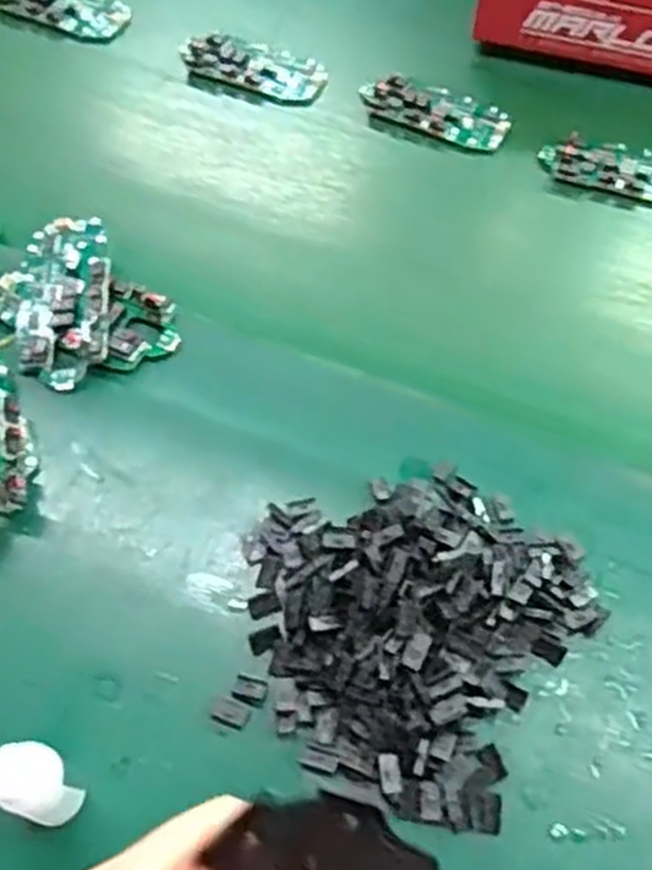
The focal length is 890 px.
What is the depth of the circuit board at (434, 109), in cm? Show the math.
Edge pixels: (360, 89), (507, 137)
Actual size ≈ 10.2 cm
Apparent size = √((507 − 360)² + (137 − 89)²) = 155 px
Depth = focal length × actual size / apparent size = 890 × 10.2 / 155 = 58.6 cm
